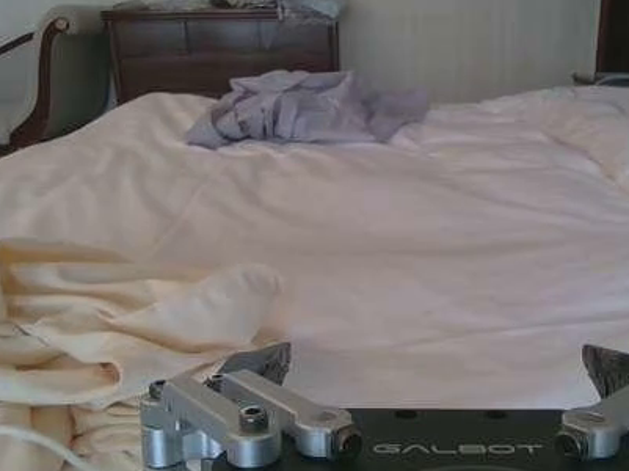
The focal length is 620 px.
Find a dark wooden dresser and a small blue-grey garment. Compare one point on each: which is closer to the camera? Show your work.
Dark wooden dresser: pixel (165, 52), depth ≈ 307.8 cm
Small blue-grey garment: pixel (286, 107), depth ≈ 123.6 cm
Compare the depths: 123.6 < 307.8
Answer: small blue-grey garment
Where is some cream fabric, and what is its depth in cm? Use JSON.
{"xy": [43, 336], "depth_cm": 37.9}
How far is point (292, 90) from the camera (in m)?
1.37
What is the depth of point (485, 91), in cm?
376.0
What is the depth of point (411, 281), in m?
0.61
